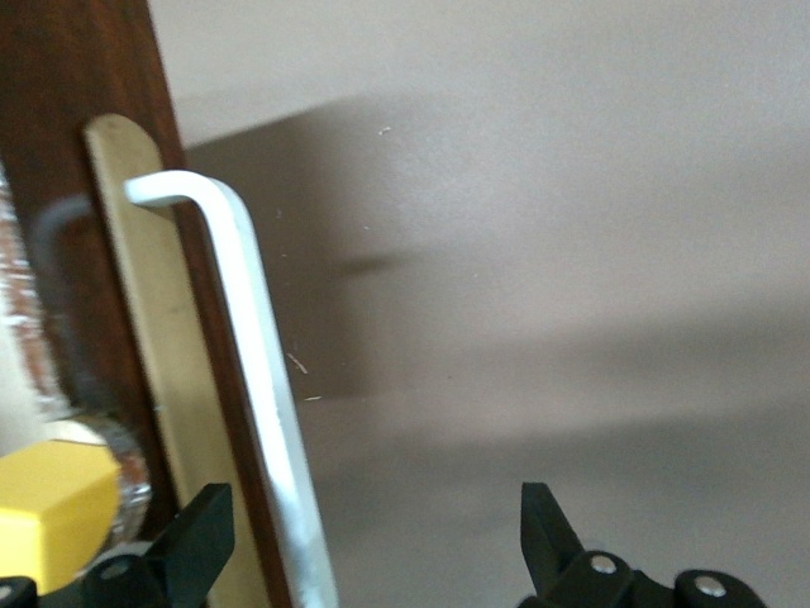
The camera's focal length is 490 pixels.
Q1. If this photo were flipped left-to-right, on which side would the yellow block at (x=57, y=484) appear, right or left?
A1. right

Q2. To crop away whatever lies beyond the handle at (x=301, y=544), on the side opposite the yellow block at (x=57, y=484), which edge of the image would you trim, right or left?
A2. right

